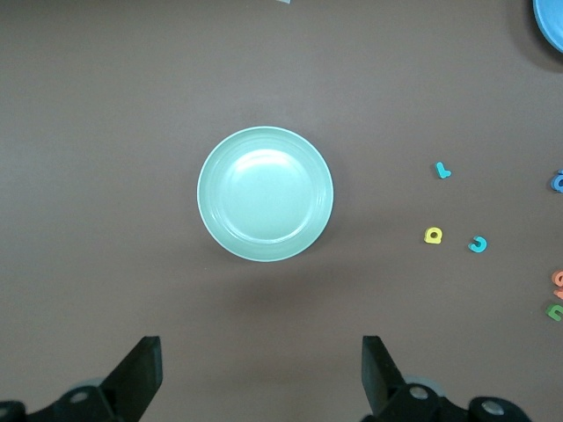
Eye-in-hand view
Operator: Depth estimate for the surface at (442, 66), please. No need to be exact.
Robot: 20 inches
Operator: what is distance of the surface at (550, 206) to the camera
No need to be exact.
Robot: 21 inches
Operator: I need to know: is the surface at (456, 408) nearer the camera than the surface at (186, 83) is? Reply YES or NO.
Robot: YES
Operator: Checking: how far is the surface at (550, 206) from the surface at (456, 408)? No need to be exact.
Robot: 22 inches
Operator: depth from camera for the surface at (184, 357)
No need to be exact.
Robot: 22 inches
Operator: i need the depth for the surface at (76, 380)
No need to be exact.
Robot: 22 inches
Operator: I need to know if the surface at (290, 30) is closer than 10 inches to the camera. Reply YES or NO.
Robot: NO
